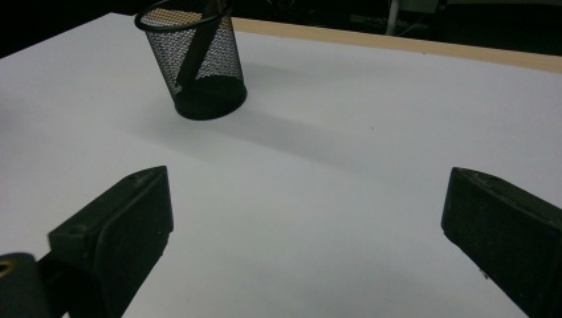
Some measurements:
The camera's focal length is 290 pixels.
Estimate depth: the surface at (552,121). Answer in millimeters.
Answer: Roughly 256 millimeters.
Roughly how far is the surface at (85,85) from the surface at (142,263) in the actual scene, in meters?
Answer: Roughly 0.402 meters in a straight line.
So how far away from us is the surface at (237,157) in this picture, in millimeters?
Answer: Around 261 millimeters.
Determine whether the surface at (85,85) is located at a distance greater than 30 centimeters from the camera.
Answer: Yep
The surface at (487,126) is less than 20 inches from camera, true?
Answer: Yep
